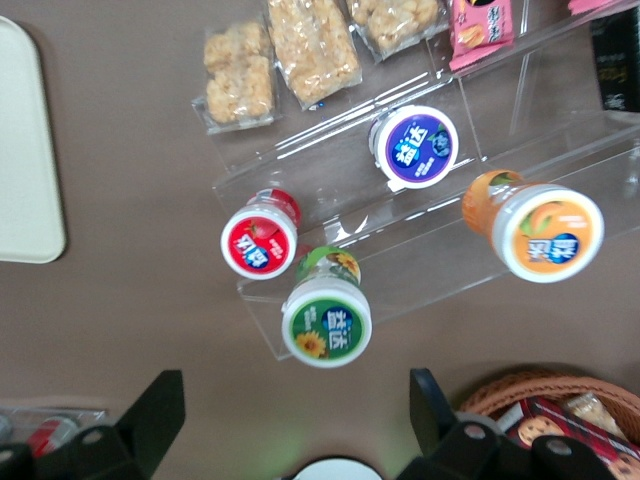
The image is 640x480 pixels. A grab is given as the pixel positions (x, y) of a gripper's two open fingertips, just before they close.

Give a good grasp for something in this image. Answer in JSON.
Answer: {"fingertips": [[388, 191], [432, 94]]}

